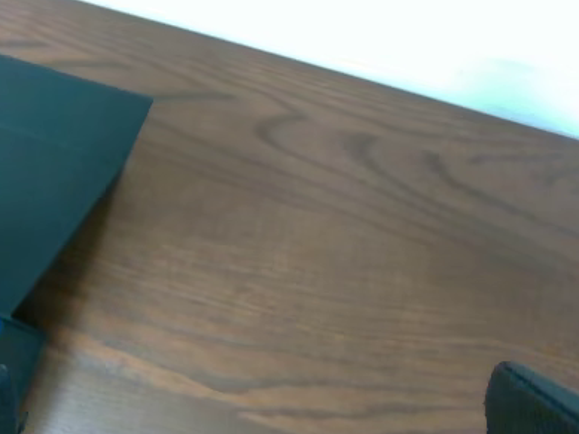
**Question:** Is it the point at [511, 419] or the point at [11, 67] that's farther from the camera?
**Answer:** point at [11, 67]

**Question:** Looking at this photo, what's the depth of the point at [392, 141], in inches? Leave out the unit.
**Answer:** 19.5

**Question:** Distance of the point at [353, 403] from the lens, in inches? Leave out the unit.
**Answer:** 15.7

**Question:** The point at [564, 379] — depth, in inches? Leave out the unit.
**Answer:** 16.9

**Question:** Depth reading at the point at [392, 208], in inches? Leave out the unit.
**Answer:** 18.4

